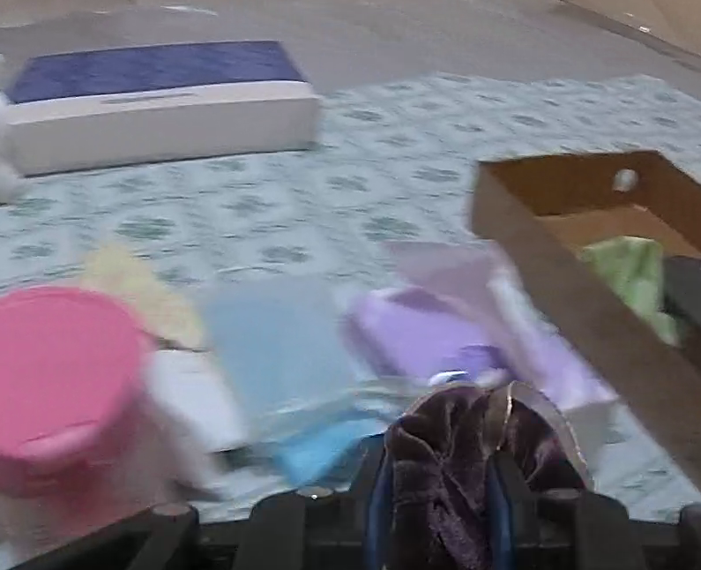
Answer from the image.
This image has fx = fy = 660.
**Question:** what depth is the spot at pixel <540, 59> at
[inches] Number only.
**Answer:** 44.6

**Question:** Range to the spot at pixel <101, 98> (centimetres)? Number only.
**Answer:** 66.1

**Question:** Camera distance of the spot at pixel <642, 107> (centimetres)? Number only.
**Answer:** 97.8

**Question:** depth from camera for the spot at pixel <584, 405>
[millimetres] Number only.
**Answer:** 316

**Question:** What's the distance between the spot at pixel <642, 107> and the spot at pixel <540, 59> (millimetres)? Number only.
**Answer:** 236

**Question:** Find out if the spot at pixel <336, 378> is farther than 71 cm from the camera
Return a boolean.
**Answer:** False

